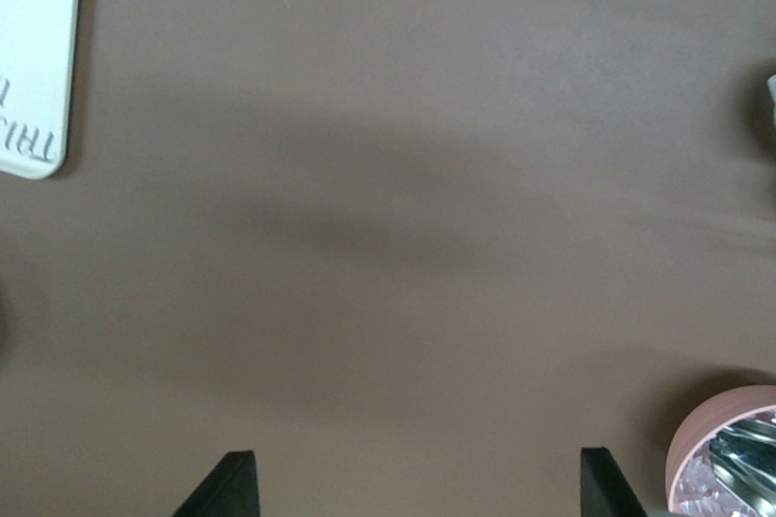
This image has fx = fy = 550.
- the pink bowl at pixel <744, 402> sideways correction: right: 27.0 cm
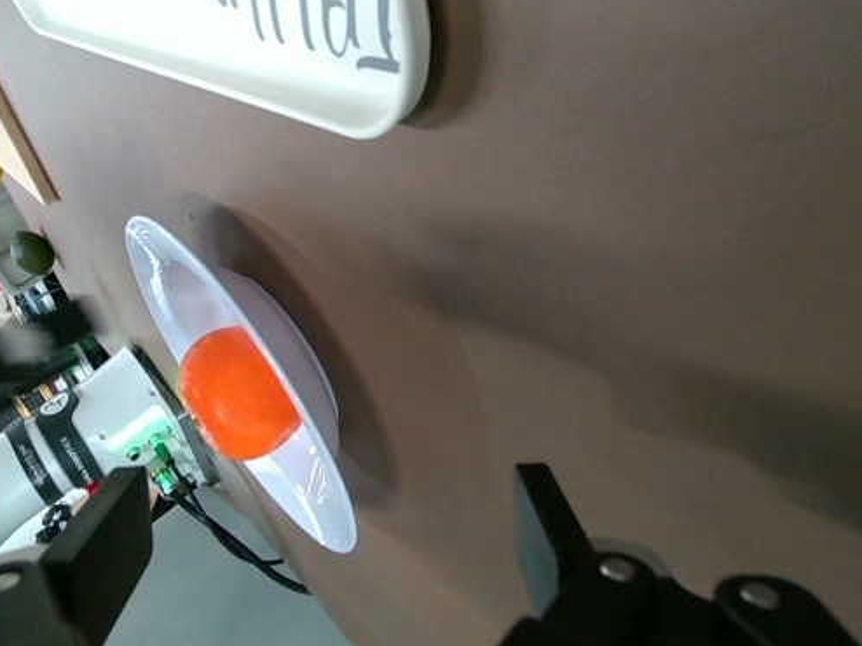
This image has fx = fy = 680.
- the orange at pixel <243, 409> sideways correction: left: 5.6 cm
